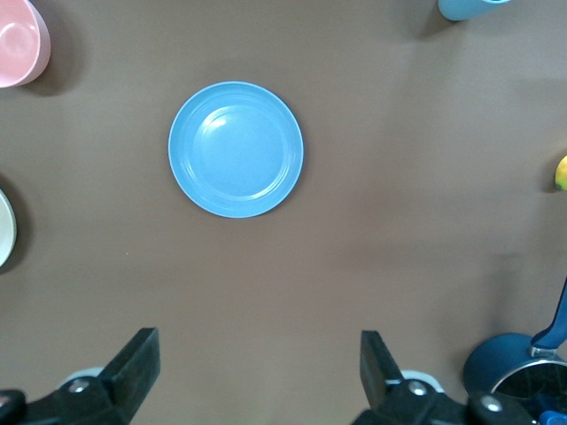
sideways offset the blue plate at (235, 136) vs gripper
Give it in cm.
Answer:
6.1cm left
